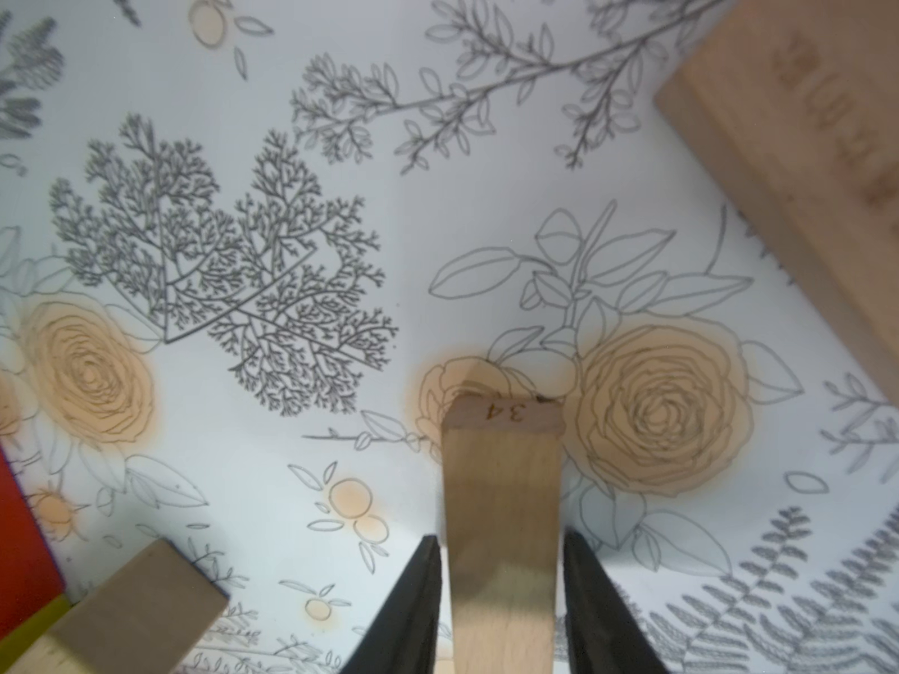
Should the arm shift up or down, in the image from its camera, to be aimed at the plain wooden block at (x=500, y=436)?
up

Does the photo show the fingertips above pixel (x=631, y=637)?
yes

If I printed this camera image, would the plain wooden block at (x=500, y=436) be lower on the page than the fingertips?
no

